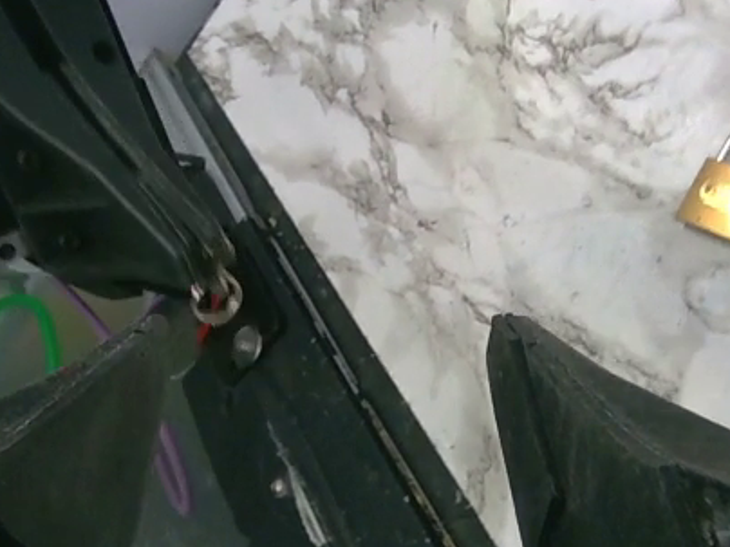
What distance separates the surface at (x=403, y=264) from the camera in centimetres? around 43 cm
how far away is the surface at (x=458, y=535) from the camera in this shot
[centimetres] around 37 cm
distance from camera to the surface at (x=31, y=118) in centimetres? around 20 cm
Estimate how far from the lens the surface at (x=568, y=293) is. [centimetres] around 36 cm
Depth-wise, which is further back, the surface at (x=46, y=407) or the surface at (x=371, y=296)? the surface at (x=371, y=296)
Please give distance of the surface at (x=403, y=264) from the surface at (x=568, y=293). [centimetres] around 11 cm
